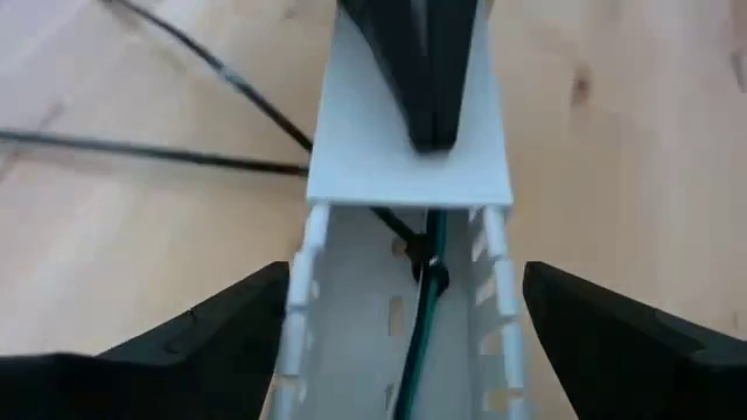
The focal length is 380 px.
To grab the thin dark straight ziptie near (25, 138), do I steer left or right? left
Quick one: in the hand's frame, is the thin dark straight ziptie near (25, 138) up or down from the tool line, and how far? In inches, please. up 1.2
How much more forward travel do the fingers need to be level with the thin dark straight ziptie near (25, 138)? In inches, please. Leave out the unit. 2.9
